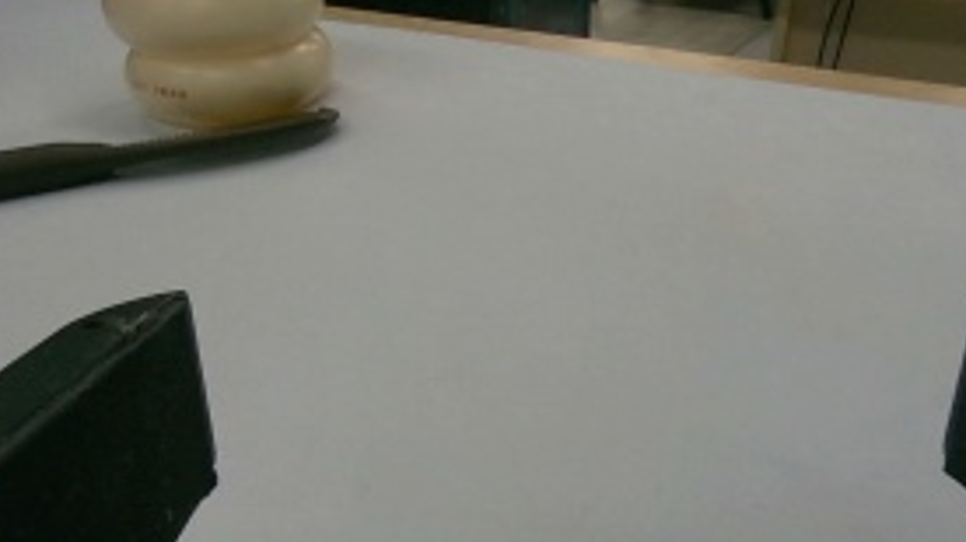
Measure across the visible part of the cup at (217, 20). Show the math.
Actual span ~ 9.6 cm
Edge pixels: (106, 20), (320, 20)
Apparent span = 320 - 106 = 214 px
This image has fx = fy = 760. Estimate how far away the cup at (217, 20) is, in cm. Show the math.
Depth = focal length * actual span / apparent span = 760 * 9.6 / 214 = 34.1 cm
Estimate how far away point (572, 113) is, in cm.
37.6
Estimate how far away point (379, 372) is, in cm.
21.4
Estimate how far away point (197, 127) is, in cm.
37.3
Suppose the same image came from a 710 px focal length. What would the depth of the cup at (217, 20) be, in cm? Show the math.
Depth = focal length * actual span / apparent span = 710 * 9.6 / 214 = 31.9 cm
